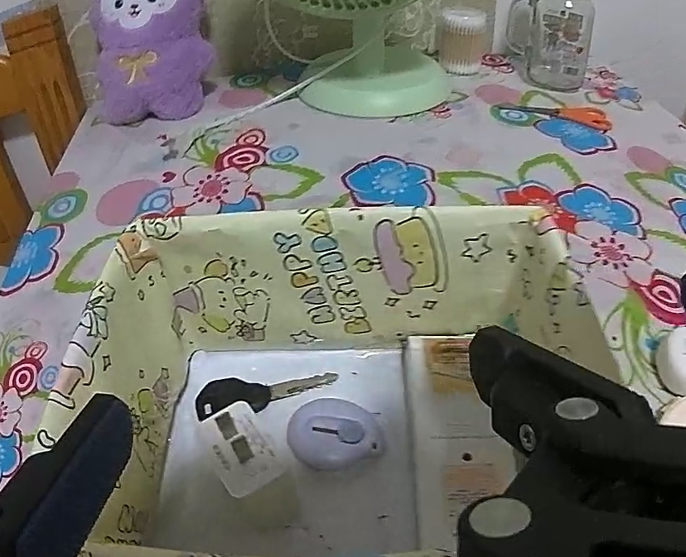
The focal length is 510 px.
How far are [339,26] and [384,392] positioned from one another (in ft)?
1.65

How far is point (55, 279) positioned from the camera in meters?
0.34

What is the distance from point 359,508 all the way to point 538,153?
35.8 cm

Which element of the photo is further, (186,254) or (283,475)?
(186,254)

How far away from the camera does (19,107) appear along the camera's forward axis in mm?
523

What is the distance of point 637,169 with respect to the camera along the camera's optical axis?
419 mm

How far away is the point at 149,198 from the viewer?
41.0 centimetres

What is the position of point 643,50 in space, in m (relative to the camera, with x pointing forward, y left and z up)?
(0.667, -0.495, 0.367)

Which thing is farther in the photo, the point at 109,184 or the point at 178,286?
the point at 109,184

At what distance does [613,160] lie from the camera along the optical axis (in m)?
0.43

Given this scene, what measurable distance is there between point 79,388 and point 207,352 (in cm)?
11.3

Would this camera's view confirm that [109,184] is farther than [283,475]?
Yes

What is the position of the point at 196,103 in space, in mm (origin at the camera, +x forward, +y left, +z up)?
(521, 160, 191)

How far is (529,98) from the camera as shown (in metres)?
0.53

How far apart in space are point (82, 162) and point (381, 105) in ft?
1.02

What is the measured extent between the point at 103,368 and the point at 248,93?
45.0cm

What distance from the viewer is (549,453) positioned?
0.07m

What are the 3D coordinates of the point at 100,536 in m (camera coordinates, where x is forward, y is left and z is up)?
(0.154, 0.088, -0.096)

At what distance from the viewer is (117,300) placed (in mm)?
199

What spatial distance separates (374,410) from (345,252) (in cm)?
8.2

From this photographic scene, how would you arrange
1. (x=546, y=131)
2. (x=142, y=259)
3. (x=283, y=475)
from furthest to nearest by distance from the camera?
(x=546, y=131)
(x=142, y=259)
(x=283, y=475)

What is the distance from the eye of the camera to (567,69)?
1.707 feet

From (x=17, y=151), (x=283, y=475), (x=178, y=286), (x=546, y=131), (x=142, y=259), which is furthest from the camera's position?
(x=17, y=151)
